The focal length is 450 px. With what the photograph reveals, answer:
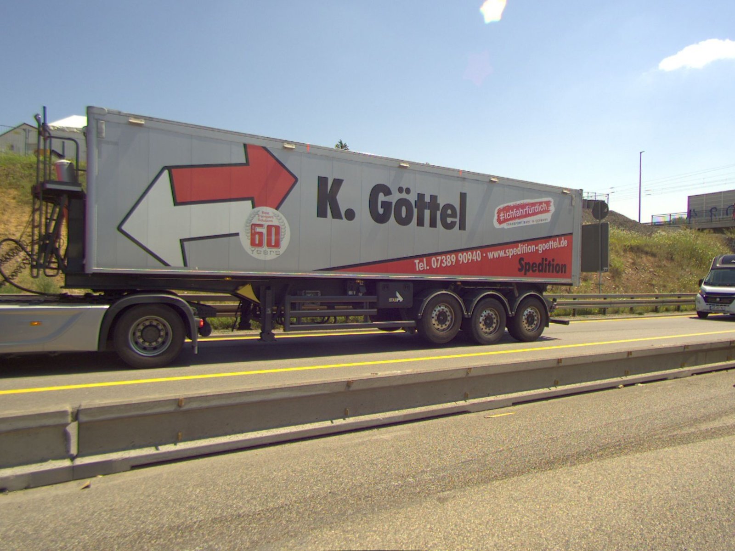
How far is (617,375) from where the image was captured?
20.8 ft

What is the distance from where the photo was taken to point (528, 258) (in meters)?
10.6

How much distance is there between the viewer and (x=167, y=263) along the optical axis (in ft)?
23.2

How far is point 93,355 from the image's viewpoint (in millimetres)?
7499

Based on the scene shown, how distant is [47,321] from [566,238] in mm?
10728

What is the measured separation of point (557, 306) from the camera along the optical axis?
11.3 metres

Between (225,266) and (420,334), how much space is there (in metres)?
5.28

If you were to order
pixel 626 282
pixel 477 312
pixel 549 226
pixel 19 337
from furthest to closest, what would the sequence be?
pixel 626 282
pixel 549 226
pixel 477 312
pixel 19 337

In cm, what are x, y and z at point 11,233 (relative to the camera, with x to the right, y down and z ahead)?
(-615, -70, 798)

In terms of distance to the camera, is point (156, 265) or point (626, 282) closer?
point (156, 265)

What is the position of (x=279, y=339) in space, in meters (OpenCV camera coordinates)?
(-1.88, 1.32, 9.76)

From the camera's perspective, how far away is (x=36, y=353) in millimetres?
7687

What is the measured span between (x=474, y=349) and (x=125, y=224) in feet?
23.8

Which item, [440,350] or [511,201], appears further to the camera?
[511,201]

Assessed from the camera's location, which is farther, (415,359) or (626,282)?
(626,282)

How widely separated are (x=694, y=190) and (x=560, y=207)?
63603 millimetres

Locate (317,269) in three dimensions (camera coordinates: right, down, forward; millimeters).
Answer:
(-906, -109, 8216)

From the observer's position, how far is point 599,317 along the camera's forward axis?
53.0 feet

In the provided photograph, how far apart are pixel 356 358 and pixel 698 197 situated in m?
69.3

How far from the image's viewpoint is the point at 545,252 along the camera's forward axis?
35.8 ft

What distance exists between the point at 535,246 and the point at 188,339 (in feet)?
25.8

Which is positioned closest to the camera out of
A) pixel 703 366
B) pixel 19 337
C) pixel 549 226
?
pixel 19 337

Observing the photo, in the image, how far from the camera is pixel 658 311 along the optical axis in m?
19.3
